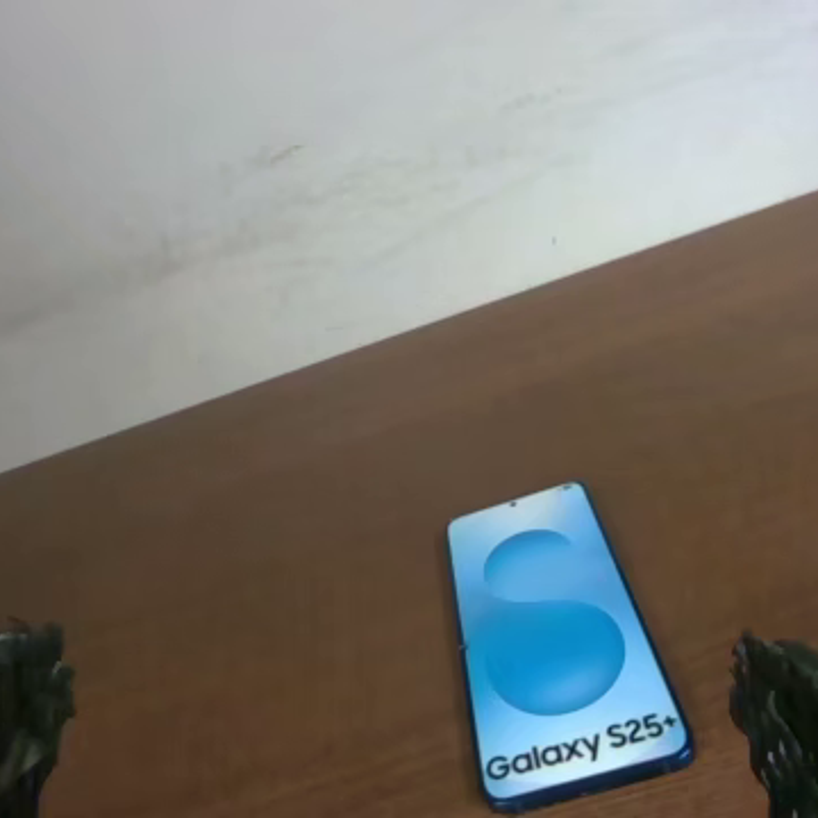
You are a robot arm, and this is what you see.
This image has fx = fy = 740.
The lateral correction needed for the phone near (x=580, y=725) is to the right.
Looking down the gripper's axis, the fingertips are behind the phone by 11.9 cm.
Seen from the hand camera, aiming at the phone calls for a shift down.
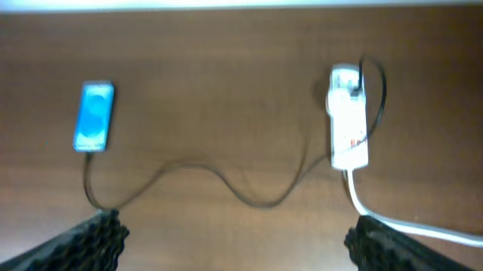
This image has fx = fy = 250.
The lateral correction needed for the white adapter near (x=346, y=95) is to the right.
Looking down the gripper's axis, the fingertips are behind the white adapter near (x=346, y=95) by 38.2 cm.
